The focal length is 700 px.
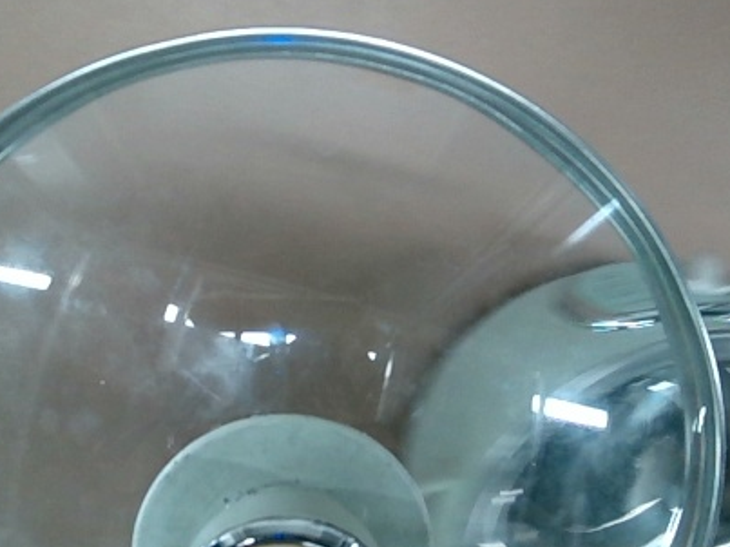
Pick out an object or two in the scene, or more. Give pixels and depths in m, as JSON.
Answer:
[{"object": "lid", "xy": [194, 292], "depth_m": 0.328}]

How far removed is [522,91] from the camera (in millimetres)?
410

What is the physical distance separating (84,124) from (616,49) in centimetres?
29.0

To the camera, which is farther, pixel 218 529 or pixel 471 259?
pixel 471 259

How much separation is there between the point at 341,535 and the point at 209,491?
33 millimetres

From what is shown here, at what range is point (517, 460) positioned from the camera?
13.30 inches

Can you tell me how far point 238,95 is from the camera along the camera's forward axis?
380 millimetres

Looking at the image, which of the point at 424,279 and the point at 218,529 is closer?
the point at 218,529

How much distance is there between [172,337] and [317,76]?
162 millimetres

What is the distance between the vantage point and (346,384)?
0.401m

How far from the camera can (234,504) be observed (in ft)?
0.467

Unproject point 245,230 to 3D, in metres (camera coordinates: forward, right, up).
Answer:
(0.387, -0.066, 0.023)

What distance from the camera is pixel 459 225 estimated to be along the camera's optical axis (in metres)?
0.409

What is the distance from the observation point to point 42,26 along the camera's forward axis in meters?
0.375

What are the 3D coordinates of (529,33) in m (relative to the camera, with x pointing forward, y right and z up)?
(0.404, 0.090, 0.132)

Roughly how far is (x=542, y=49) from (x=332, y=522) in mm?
338

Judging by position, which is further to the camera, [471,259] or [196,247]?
[471,259]

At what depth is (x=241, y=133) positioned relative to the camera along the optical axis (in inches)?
15.01
